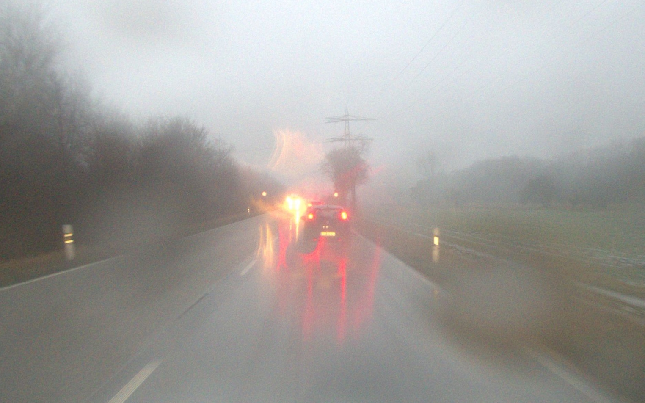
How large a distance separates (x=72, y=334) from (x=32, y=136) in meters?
16.9

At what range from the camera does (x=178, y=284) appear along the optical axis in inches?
511

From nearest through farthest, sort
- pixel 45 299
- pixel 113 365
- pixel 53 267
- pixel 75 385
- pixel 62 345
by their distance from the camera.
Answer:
pixel 75 385 < pixel 113 365 < pixel 62 345 < pixel 45 299 < pixel 53 267

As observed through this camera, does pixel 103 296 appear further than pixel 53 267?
No

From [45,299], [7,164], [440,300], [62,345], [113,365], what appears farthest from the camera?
[7,164]

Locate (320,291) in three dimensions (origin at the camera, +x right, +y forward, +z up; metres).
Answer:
(-0.07, 22.64, -2.84)

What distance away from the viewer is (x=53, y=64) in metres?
22.6

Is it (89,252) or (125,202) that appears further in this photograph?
(125,202)

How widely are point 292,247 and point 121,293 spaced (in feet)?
37.3

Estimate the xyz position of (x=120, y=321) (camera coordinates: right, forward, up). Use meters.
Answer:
(-2.66, 9.02, -1.50)

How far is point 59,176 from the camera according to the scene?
26040 millimetres

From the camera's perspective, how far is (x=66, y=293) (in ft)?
37.5

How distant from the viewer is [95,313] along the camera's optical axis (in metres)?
9.56

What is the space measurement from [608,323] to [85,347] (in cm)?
602

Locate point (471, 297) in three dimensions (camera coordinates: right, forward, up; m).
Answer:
(2.56, 11.73, -1.58)

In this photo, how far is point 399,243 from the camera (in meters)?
17.5

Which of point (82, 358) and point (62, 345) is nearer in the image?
point (82, 358)

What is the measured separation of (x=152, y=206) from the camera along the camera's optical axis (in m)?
42.5

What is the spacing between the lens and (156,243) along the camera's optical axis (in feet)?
80.7

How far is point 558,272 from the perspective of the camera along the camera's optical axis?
2653cm

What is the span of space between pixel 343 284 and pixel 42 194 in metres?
10.8

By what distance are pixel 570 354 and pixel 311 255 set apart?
618 inches

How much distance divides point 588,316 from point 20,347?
22.6 ft
